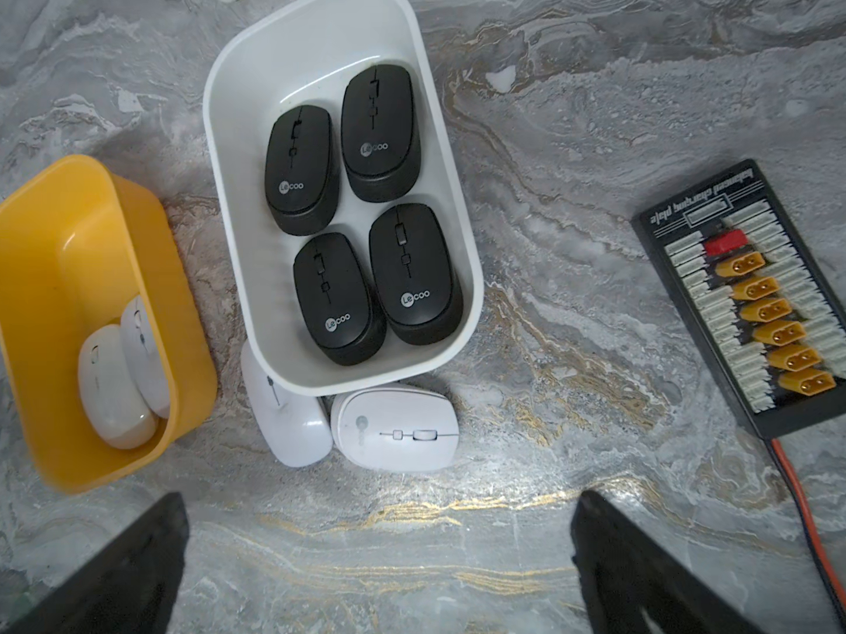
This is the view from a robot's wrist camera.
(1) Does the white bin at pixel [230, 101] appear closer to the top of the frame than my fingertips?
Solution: yes
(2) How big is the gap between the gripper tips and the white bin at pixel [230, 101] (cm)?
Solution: 29.8 cm
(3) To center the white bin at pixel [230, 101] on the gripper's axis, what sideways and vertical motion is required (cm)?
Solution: left: 11.9 cm, then up: 7.6 cm
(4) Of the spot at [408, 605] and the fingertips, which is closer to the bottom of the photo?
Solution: the spot at [408, 605]
